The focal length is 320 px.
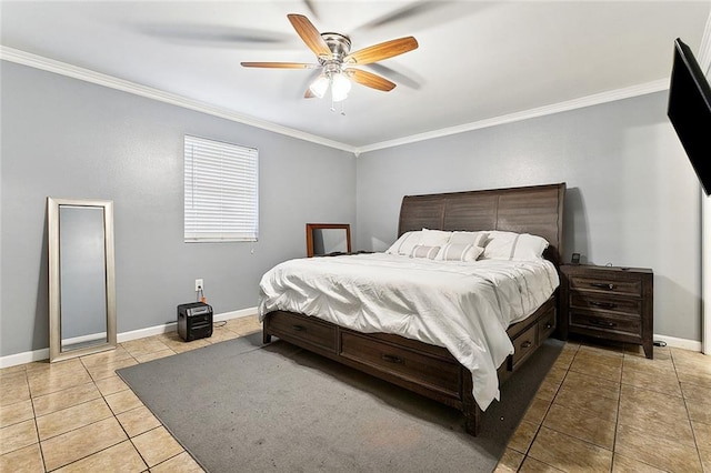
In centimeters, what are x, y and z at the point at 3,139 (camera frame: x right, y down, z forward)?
(-281, -78, 259)

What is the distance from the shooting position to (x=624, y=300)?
2930 millimetres

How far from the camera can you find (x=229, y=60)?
2.73 meters

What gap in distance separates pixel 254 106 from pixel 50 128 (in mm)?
1830

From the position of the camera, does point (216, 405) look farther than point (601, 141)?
No

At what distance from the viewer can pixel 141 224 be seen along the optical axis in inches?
130

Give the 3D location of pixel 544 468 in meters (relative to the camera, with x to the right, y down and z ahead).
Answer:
(0.88, 1.08, 1.52)

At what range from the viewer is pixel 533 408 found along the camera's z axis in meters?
2.04

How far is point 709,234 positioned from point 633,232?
53 cm

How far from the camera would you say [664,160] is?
3.07m

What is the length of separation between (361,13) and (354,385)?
2540mm

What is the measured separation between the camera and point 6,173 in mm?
2604

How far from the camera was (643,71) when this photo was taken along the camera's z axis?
2.88m

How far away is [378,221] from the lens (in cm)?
535

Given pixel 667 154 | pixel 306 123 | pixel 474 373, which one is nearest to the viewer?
pixel 474 373

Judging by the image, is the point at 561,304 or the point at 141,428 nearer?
the point at 141,428

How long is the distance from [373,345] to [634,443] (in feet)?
4.86

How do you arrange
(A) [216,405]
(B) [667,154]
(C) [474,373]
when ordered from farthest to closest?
(B) [667,154], (A) [216,405], (C) [474,373]

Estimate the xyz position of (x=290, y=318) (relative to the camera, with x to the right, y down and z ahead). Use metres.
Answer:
(-0.58, 0.73, 2.90)

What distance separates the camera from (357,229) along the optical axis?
564 centimetres

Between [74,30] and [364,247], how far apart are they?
4.19m

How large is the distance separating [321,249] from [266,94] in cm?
233

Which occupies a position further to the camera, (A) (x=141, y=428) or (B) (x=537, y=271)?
(B) (x=537, y=271)
